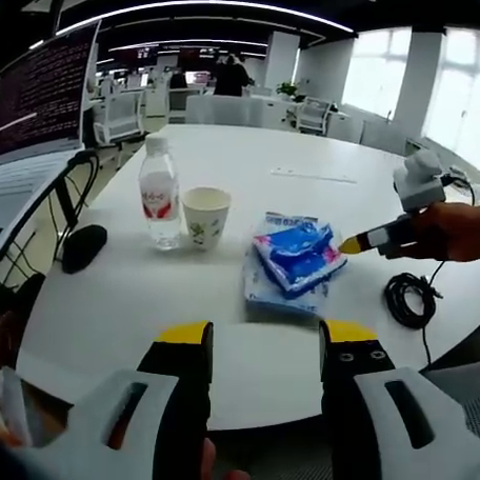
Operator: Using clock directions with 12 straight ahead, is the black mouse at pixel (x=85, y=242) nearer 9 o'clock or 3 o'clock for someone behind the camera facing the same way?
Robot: 9 o'clock
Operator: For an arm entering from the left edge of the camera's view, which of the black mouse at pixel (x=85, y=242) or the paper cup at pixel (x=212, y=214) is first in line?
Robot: the black mouse
